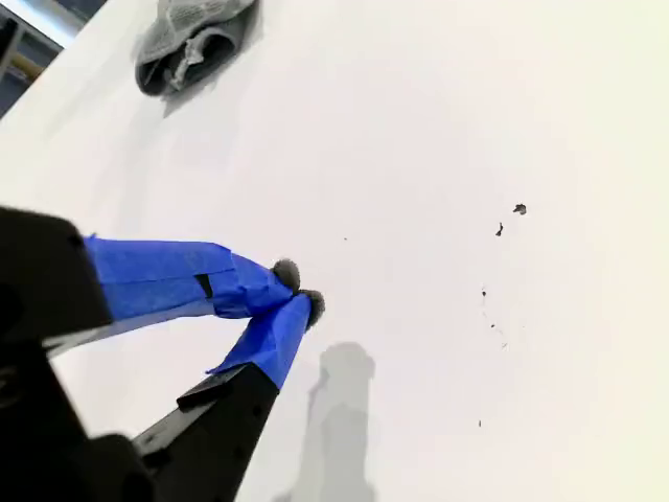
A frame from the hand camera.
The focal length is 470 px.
Comparing the point at <636, 253> with the towel seen at <193, 36>, the object at greater depth is the towel seen at <193, 36>.
From where the picture was taken, the point at <136, 147> is about thirty-four centimetres away.
In terms of distance to the camera, between the point at <379, 299> and the point at <551, 424> the larger belongs to the point at <379, 299>.
In this image, the point at <276, 106> is behind the point at <184, 355> by roughly four centimetres.
The distance separating the point at <276, 106> and the towel seen at <193, 36> is roughly eleven centimetres.
The z-distance from the camera to the point at <293, 398> is sixteen centimetres.
Measured point to point, the point at <551, 424> and the point at <379, 299> are six centimetres apart.
